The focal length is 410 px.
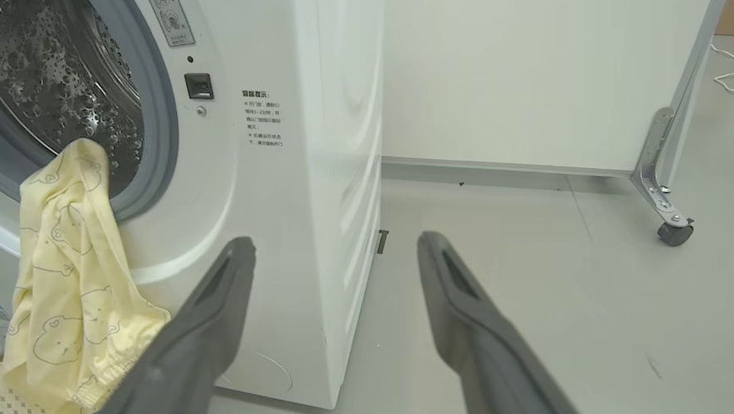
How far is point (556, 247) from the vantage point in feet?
2.897

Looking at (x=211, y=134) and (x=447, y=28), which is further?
(x=447, y=28)

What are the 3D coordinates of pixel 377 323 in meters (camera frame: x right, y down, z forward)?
(0.016, 0.198, 0.720)

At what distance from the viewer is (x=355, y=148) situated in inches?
19.87

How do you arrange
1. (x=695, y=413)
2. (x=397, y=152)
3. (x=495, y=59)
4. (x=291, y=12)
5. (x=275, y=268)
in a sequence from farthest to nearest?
(x=397, y=152)
(x=495, y=59)
(x=695, y=413)
(x=275, y=268)
(x=291, y=12)

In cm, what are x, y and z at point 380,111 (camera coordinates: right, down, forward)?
(2.1, -15.5, 67.7)

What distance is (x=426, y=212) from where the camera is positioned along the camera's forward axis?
0.986m

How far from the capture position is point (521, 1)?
816 mm

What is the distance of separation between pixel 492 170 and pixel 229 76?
94.5cm

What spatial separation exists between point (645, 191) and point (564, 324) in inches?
16.80

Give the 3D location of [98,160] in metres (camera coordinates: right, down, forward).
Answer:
(-0.304, -0.053, 0.446)

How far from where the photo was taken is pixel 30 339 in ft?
1.468

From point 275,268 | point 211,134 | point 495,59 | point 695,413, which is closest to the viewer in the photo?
point 211,134

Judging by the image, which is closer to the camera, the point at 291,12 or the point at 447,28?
the point at 291,12

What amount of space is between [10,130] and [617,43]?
1025 millimetres

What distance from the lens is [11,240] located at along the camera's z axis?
48.9cm

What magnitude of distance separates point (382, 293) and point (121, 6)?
1.999ft

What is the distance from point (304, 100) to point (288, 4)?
0.068 meters

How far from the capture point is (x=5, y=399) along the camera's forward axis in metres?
0.491

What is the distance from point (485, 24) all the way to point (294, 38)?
68.5 cm

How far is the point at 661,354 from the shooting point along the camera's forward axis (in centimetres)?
67.4

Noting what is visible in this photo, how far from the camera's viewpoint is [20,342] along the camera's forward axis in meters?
0.457

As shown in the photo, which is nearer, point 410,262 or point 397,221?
point 410,262
